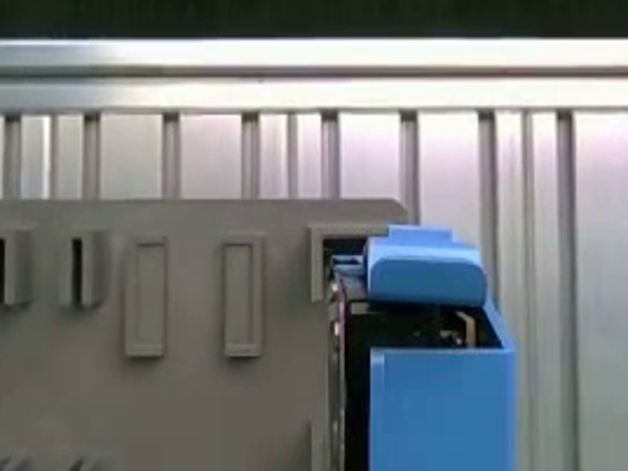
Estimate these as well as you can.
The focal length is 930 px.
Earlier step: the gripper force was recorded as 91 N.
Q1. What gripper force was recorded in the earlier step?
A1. The recorded gripper force was 91 N.

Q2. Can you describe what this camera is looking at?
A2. A flat grey piece with raised rectangular frames and slots fills the lower left, and a bright blue part with a dark interior sits at its right edge. Behind them is a silvery metal surface with long grooves running up and down. A dark band runs across the very top.

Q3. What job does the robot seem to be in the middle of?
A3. It seems to be fitting or removing a blue part at the edge of a grey plate.

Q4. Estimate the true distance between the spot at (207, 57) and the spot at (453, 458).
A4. 37 centimetres.

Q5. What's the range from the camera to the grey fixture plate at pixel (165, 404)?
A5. 45 centimetres.

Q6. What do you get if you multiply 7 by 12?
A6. Multiplying 7 by 12 gives 84.

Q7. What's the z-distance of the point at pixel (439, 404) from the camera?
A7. 12 centimetres.

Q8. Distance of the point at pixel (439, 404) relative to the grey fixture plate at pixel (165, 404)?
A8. 35 centimetres.

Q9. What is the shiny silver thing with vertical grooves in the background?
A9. A grooved metal surface

